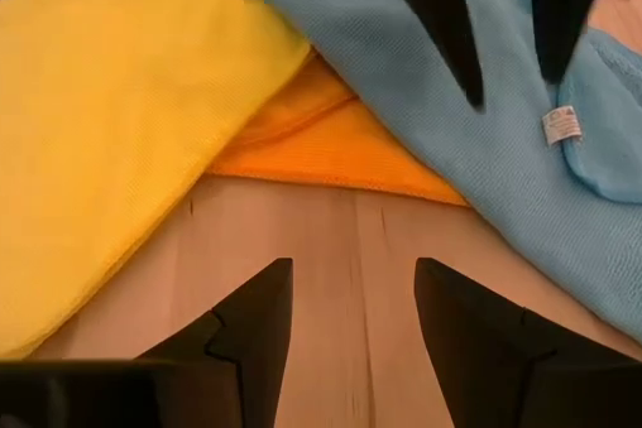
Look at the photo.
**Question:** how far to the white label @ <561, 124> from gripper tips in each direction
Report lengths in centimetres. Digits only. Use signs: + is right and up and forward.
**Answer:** (12.6, 1.5, 14.3)

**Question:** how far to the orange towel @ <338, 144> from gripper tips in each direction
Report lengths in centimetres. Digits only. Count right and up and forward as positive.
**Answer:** (-0.4, 0.4, 13.4)

